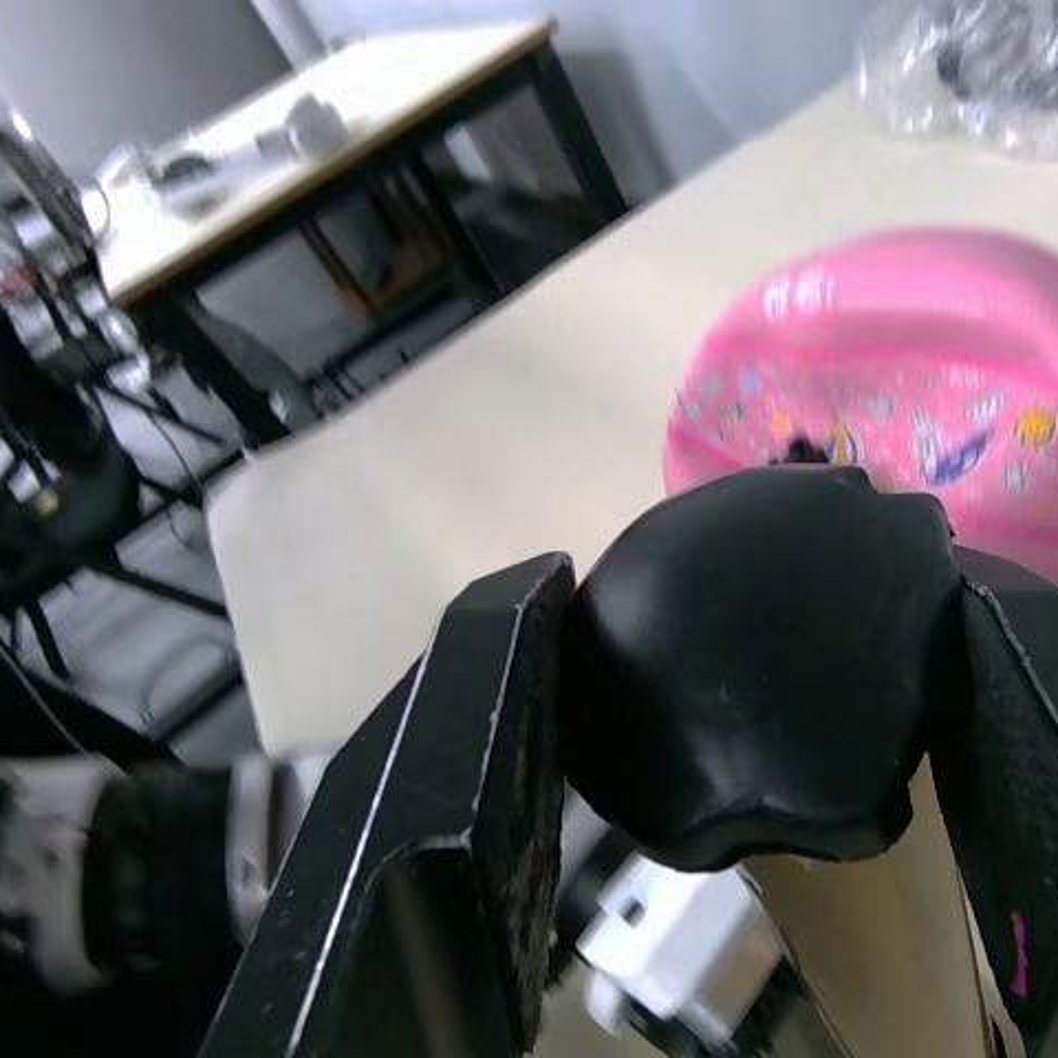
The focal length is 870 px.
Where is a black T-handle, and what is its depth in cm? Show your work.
Pixel: (757, 664)
Opposite edges: (563, 668), (953, 668)
Apparent size = 953 − 563 = 390 px
Physical size ≈ 3.7 cm
Distance from the camera = focal length × physical size / apparent size = 870 × 3.7 / 390 = 8.3 cm
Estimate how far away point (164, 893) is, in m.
0.26
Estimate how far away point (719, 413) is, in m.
0.34
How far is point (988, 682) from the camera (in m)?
0.08
